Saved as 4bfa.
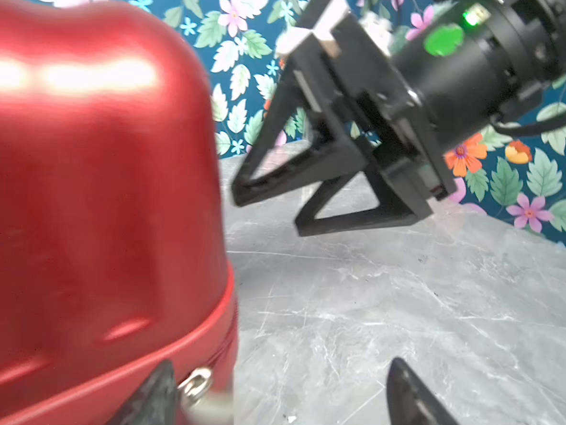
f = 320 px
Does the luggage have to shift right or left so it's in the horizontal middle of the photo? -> right
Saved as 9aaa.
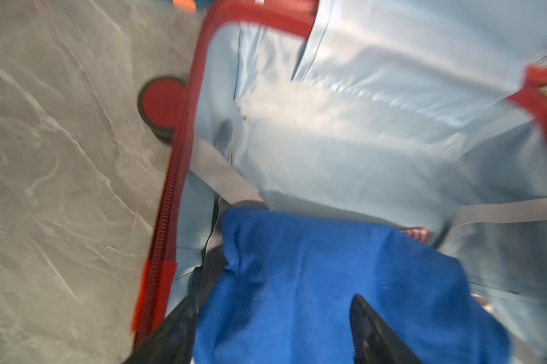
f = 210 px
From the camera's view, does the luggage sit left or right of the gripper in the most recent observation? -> right
